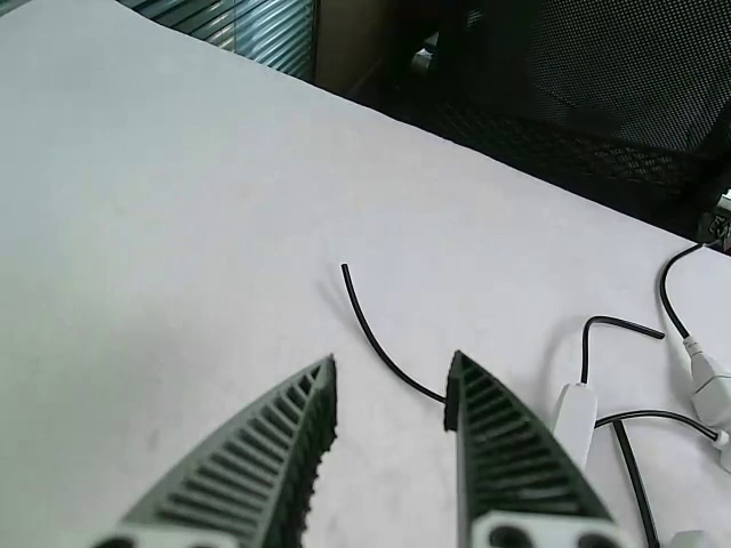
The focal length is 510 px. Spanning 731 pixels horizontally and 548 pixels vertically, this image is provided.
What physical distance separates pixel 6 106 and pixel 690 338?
0.537 m

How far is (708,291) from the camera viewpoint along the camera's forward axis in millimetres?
403

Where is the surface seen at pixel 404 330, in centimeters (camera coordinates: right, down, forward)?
(2.6, 3.6, 33.3)

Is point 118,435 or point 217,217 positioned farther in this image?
point 217,217

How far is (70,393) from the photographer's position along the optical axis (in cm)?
27.4

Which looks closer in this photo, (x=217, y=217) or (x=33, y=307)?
(x=33, y=307)

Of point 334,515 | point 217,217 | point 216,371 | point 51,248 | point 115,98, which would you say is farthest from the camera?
point 115,98

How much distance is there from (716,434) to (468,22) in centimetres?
56.0

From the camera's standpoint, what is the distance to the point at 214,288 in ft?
1.083

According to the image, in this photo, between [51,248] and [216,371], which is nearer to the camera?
[216,371]

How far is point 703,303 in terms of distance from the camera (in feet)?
1.290

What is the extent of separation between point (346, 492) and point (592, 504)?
0.667 feet

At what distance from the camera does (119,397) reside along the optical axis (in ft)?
0.908

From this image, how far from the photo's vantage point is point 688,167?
662 millimetres

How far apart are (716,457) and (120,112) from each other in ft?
1.616

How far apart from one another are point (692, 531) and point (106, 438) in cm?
29.9

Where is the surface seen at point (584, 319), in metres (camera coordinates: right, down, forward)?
(0.154, 0.031, 0.364)

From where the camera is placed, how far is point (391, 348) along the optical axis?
323mm

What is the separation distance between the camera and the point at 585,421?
0.273m

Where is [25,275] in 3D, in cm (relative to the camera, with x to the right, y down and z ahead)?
(-20.6, 0.0, 31.4)

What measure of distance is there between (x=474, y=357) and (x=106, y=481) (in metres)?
0.215

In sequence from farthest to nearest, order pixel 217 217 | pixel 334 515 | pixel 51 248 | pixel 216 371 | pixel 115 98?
pixel 115 98
pixel 217 217
pixel 51 248
pixel 216 371
pixel 334 515

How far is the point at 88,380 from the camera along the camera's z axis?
280 mm
